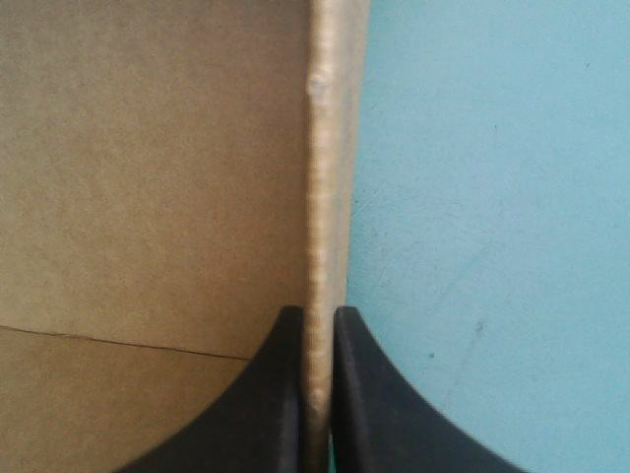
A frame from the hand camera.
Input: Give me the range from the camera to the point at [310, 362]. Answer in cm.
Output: 9.6 cm
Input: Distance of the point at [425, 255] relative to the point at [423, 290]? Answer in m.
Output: 0.024 m
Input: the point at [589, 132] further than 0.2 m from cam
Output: Yes
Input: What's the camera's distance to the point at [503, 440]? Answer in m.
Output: 0.315 m
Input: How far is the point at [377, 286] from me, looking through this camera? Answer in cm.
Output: 34.1 cm
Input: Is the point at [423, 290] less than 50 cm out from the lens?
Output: Yes
